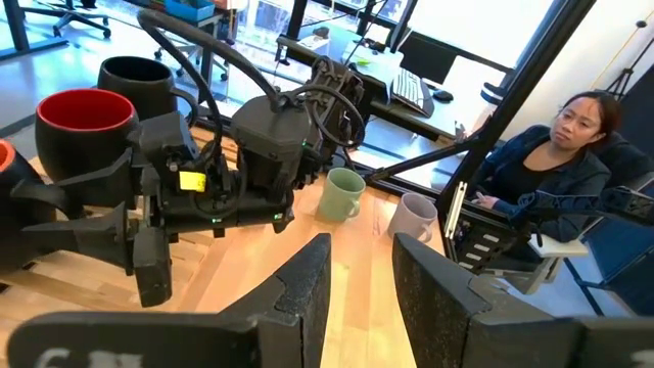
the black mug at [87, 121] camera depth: 395 millimeters
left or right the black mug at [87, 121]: left
